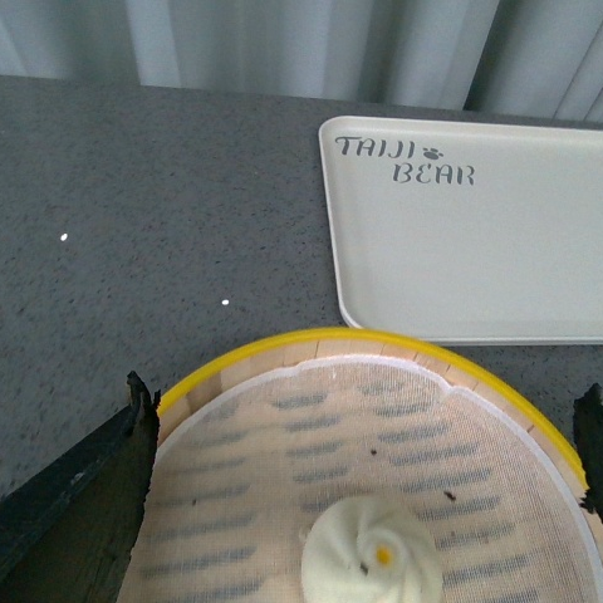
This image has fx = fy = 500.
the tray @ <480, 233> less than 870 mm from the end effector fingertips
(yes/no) Yes.
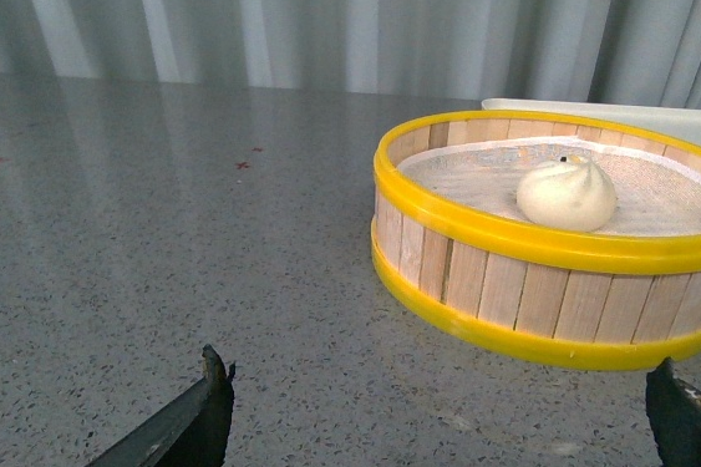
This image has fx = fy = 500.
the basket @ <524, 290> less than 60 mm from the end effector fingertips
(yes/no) No.
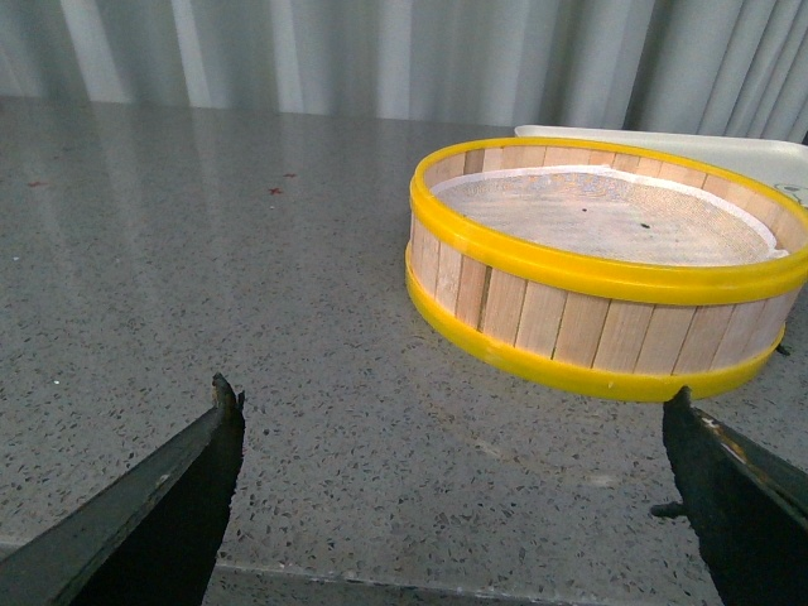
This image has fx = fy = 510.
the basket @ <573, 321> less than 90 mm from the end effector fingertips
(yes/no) No.
